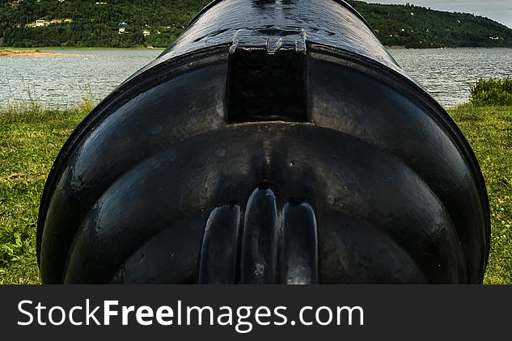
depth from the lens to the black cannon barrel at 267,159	103.9 cm
